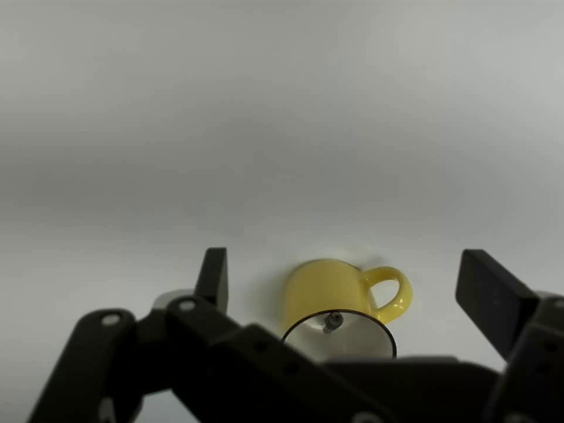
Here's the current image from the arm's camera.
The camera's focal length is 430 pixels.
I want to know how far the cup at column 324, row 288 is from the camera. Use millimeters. Somewhere near 364 millimeters.
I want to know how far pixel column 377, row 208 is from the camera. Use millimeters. That's 391 millimeters.
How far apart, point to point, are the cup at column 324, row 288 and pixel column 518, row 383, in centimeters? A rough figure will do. Somewhere around 29 centimeters.
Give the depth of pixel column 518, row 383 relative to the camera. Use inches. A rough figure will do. Somewhere near 3 inches.
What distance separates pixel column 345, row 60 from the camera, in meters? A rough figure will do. That's 0.34 meters.
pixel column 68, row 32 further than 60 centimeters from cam no
